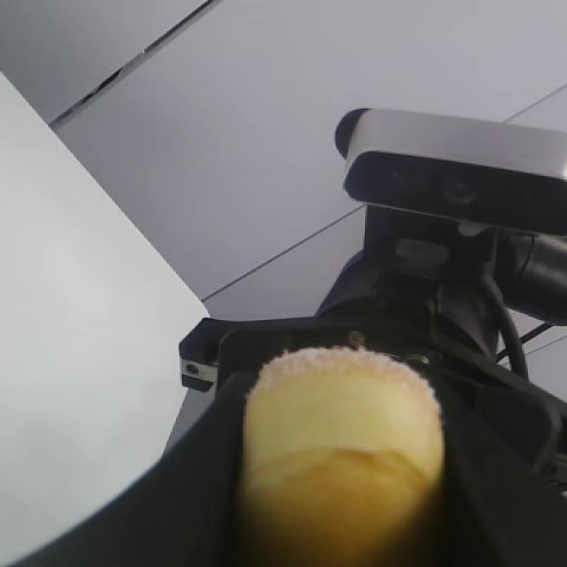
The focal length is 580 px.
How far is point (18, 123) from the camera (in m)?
0.60
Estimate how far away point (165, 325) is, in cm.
64.9
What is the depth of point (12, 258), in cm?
50.2
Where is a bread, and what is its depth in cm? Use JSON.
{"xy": [343, 449], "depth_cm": 7.9}
